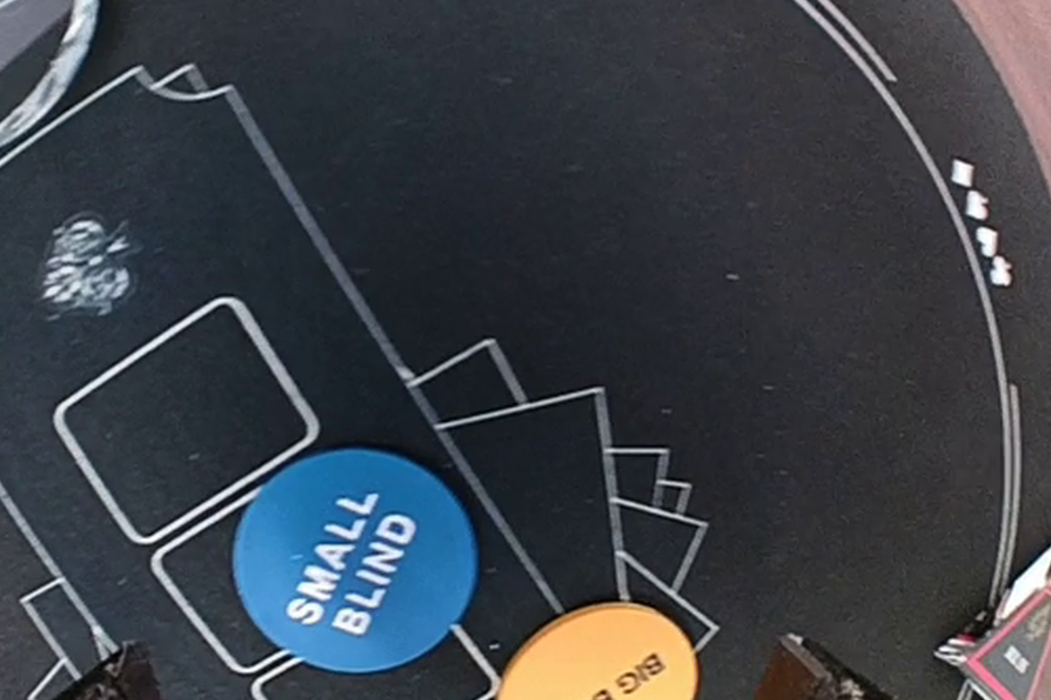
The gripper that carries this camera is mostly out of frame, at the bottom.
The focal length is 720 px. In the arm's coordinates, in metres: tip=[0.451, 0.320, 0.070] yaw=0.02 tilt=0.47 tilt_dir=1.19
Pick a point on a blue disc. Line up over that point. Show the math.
Blue disc: at (354, 543)
Spot straight below the gripper: (422, 591)
Gap right in the image ~ -0.014 m
Gap up in the image ~ 0.011 m
Image right, in the arm's axes = (cos(yaw), sin(yaw)) = (cos(0.02), sin(0.02)) = (1.000, 0.020)
Image up, in the arm's axes = (-sin(yaw), cos(yaw)) = (-0.020, 1.000)
Move = gap right * image right + gap up * image up = -0.014 * (1.000, 0.020) + 0.011 * (-0.020, 1.000) = (-0.014, 0.011) m
Goal = tip + move = (0.451, 0.320) + (-0.014, 0.011) = (0.437, 0.331) m
Distance to move = sqrt((-0.014)**2 + 0.011**2) = 0.018 m
Already lined up (within 0.02 m)? 0.018 < 0.02, so yes
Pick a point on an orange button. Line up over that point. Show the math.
Orange button: at (598, 694)
Spot straight below the gripper: (422, 591)
Gap right in the image ~ 0.039 m
Gap up in the image ~ -0.031 m
Image right, in the arm's axes = (cos(yaw), sin(yaw)) = (cos(0.02), sin(0.02)) = (1.000, 0.020)
Image up, in the arm's axes = (-sin(yaw), cos(yaw)) = (-0.020, 1.000)
Move = gap right * image right + gap up * image up = 0.039 * (1.000, 0.020) + (-0.031) * (-0.020, 1.000) = (0.040, -0.030) m
Goal = tip + move = (0.451, 0.320) + (0.040, -0.030) = (0.491, 0.290) m
Distance to move = sqrt(0.040**2 + (-0.030)**2) = 0.050 m
Already lined up (within 0.02 m)? 0.050 >= 0.02, so no
